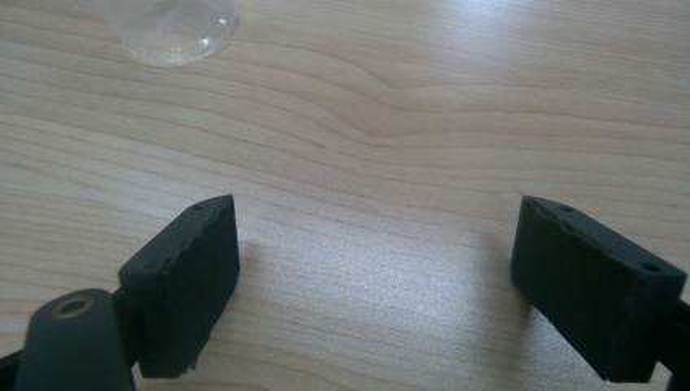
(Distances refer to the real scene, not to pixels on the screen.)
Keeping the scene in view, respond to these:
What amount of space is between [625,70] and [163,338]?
183mm

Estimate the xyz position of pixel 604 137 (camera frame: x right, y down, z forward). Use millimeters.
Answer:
(94, -21, 127)

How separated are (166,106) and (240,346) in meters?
0.09

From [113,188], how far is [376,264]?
90mm

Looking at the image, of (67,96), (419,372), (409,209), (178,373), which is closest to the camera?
(178,373)

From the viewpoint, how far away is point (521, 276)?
0.10m

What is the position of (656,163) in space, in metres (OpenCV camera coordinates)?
(0.108, -0.011, 0.121)

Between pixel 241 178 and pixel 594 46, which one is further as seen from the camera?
pixel 594 46

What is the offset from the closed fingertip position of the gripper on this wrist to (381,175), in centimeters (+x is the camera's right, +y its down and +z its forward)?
(0.4, -1.3, 0.7)

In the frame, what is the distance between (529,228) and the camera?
0.08 metres

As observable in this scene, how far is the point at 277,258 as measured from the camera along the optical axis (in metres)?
0.10

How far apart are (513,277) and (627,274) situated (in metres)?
0.04

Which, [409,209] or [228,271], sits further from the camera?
[409,209]

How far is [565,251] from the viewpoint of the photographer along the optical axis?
72 millimetres

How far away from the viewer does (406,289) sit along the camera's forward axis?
3.98 inches

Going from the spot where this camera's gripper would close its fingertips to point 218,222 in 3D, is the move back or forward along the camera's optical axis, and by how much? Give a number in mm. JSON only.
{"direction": "back", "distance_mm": 34}

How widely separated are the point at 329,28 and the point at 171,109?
7.5cm

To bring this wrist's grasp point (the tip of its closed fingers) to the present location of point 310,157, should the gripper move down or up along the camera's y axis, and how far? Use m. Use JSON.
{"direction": "up", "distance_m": 0.020}

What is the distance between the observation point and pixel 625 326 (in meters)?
0.06

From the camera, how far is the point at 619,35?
15.2 centimetres

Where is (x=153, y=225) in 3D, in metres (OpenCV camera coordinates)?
(-0.060, 0.010, 0.110)

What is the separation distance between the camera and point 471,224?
0.11 metres

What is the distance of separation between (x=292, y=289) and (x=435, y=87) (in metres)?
0.09

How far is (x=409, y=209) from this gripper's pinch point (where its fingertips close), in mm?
12

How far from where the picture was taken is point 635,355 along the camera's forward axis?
0.06 m

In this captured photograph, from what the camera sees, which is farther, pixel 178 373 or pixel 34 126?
pixel 34 126

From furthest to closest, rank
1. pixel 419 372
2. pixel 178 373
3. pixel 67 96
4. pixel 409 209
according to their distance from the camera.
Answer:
pixel 67 96, pixel 409 209, pixel 419 372, pixel 178 373
